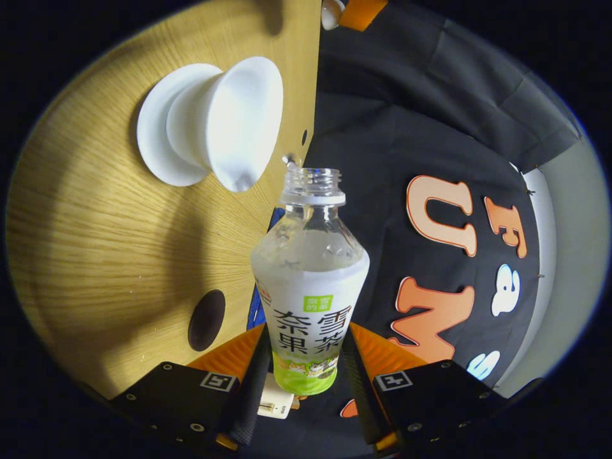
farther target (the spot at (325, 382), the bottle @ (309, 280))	The spot at (325, 382)
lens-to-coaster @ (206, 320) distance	20.1 centimeters
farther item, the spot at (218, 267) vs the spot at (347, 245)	The spot at (218, 267)
